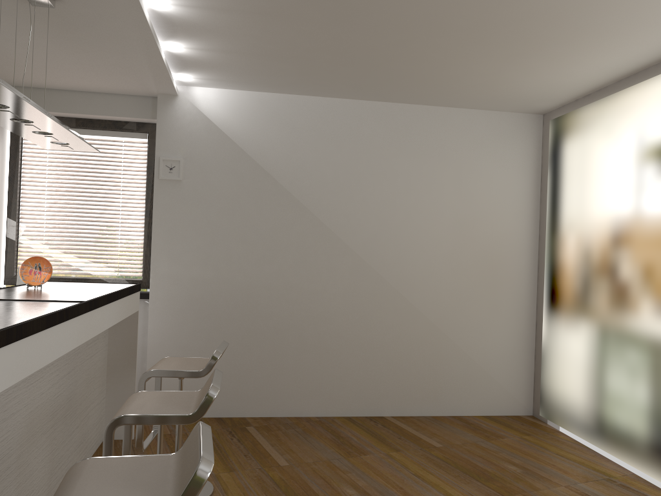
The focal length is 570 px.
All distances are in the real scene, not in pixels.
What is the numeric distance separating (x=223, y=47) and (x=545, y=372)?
12.3ft

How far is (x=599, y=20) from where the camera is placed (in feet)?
10.4

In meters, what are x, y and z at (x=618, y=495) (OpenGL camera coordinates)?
(1.76, -1.51, -3.50)

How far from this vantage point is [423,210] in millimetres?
5074

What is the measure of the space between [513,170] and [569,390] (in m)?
1.96

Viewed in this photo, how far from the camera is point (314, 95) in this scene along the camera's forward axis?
16.1ft

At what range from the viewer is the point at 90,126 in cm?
490

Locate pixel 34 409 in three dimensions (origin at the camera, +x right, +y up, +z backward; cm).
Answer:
(-139, -75, -268)

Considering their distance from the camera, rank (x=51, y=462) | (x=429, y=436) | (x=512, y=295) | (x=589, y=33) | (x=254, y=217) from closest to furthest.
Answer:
(x=51, y=462)
(x=589, y=33)
(x=429, y=436)
(x=254, y=217)
(x=512, y=295)

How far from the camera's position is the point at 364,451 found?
4109 mm

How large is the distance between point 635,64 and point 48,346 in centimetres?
388

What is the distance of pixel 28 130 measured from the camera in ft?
9.77

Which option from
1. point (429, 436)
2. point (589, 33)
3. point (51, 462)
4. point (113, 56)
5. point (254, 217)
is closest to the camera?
point (51, 462)

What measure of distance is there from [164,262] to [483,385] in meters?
3.00

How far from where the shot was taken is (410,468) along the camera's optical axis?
3806 millimetres

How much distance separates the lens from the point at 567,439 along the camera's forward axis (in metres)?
4.56

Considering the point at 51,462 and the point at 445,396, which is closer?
the point at 51,462

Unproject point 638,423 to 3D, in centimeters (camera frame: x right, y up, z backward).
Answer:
(206, -118, -383)

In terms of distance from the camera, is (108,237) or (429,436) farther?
(108,237)

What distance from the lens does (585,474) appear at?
12.5 ft

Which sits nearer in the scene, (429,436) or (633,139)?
(633,139)

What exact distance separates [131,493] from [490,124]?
14.8ft

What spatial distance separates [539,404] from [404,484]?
2.12 m
